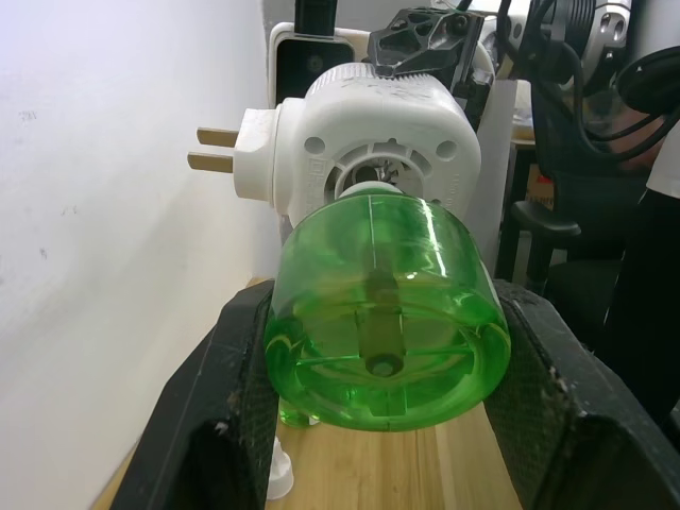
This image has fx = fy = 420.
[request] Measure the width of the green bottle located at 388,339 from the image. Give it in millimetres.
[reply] 40
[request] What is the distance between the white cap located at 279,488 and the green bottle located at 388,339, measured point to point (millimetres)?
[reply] 243
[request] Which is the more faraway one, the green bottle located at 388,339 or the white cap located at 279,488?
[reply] white cap
